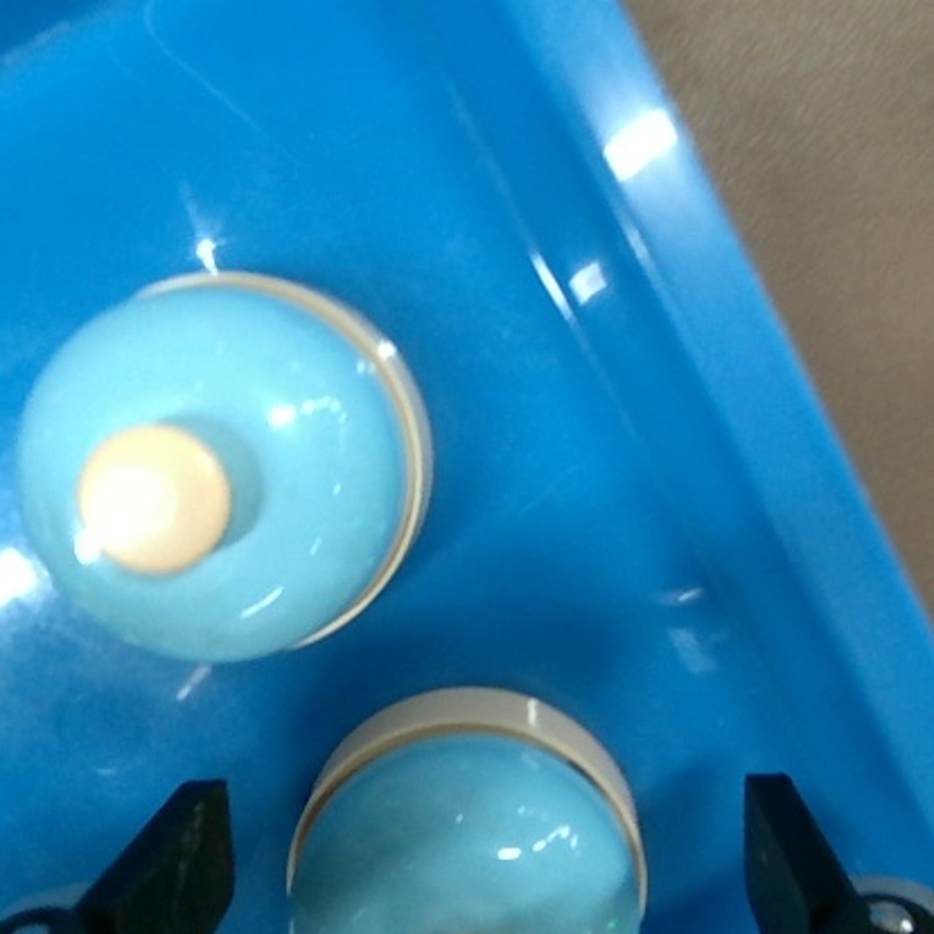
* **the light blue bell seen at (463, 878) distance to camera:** 128 mm
